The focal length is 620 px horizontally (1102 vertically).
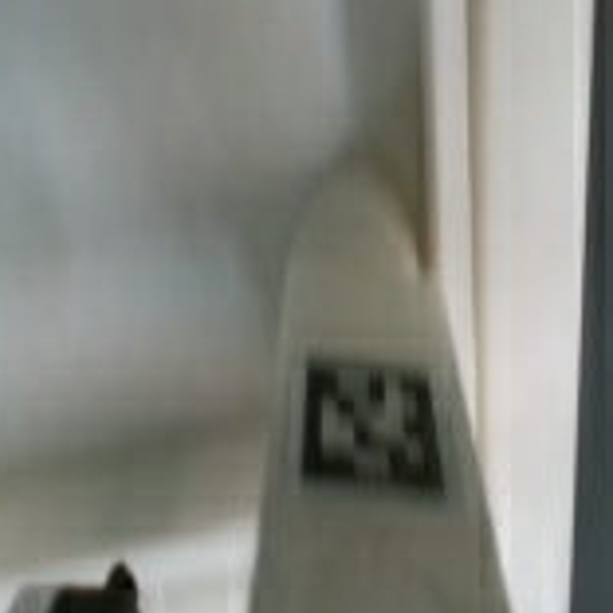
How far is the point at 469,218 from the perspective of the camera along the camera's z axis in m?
0.124

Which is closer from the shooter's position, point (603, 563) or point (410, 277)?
point (410, 277)

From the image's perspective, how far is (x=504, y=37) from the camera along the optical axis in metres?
0.114

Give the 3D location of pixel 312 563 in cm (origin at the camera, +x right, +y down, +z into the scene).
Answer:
(0.1, 1.8, 7.9)

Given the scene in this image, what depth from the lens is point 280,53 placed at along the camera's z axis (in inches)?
5.67

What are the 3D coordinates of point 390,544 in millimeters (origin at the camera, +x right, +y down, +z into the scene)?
(11, 18, 81)

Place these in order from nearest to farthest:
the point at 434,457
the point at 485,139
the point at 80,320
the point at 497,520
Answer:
the point at 434,457 < the point at 485,139 < the point at 497,520 < the point at 80,320

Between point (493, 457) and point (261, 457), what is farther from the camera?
point (261, 457)

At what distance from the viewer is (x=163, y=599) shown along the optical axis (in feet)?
0.493

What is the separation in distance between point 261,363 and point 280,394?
0.062 metres

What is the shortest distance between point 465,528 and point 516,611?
0.075 meters

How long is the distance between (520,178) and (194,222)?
0.254ft

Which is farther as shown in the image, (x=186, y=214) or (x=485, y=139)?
(x=186, y=214)

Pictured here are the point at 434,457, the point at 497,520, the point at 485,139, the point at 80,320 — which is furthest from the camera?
the point at 80,320

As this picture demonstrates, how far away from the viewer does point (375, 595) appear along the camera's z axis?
75mm

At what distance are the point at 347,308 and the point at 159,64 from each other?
0.059m

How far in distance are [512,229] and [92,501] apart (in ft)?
0.354

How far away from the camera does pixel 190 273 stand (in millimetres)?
157

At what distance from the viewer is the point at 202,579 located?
0.489 ft

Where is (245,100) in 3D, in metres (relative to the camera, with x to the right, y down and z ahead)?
(-0.014, -0.027, 0.147)

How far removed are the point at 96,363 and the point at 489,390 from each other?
0.098 meters

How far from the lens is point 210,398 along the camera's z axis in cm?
16.5

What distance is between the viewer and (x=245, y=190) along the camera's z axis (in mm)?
152
